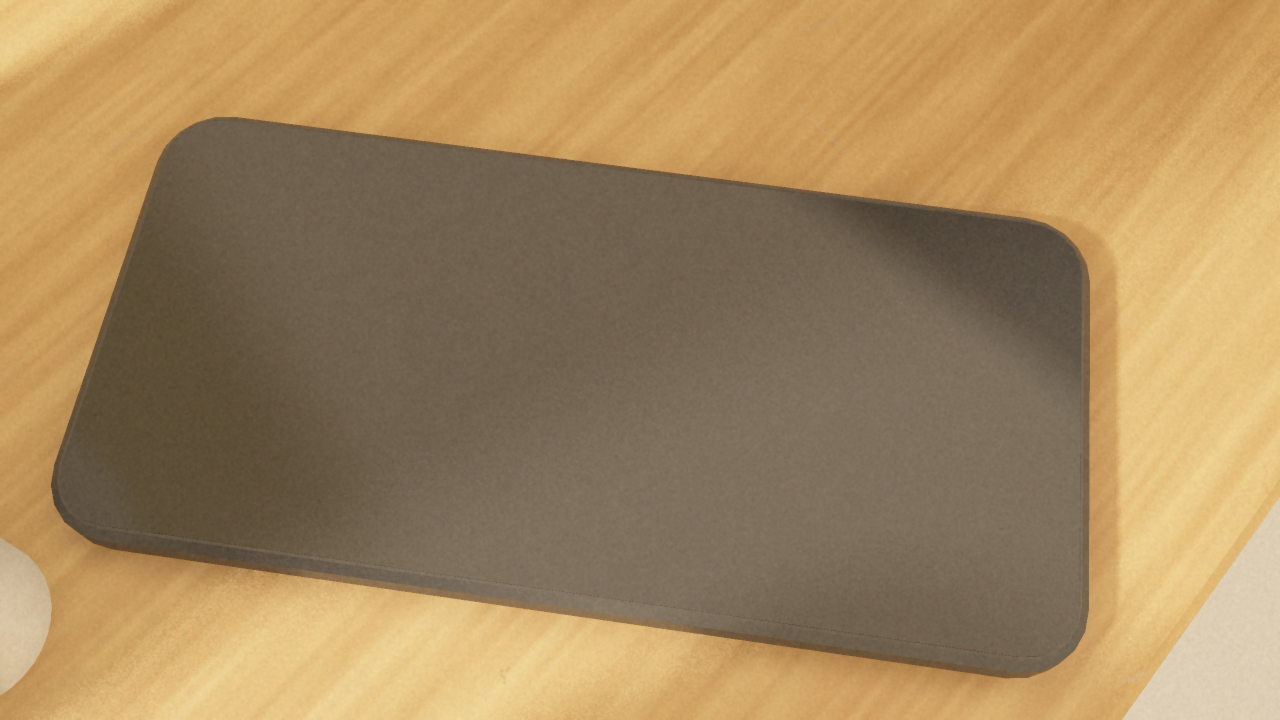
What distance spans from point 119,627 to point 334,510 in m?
0.04

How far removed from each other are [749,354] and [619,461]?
0.03 m

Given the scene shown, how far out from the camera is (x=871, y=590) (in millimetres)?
196

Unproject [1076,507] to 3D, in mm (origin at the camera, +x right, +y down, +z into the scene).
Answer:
(68, 23, 201)

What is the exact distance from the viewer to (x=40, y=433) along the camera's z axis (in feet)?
0.70

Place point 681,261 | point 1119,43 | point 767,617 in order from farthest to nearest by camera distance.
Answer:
point 1119,43
point 681,261
point 767,617

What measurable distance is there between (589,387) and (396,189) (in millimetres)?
50

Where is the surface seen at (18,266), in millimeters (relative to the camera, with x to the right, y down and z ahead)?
(-108, -16, 225)

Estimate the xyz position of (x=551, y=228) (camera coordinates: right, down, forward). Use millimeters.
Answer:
(-15, -22, 220)

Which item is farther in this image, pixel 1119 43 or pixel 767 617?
pixel 1119 43

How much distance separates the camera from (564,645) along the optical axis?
20.0 cm

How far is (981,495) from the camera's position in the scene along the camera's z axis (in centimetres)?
20.2

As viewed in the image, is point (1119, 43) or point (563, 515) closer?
point (563, 515)

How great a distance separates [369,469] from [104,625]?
1.85 inches

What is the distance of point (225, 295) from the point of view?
0.702ft

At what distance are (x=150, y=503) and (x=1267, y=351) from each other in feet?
0.61

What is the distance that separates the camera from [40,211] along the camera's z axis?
0.753 ft

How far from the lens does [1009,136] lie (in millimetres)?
238

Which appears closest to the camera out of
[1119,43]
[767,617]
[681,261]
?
[767,617]

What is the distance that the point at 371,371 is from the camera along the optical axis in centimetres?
20.9

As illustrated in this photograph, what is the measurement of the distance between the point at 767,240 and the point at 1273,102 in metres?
0.10

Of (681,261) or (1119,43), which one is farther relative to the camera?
(1119,43)

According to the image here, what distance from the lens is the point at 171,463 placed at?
0.20m
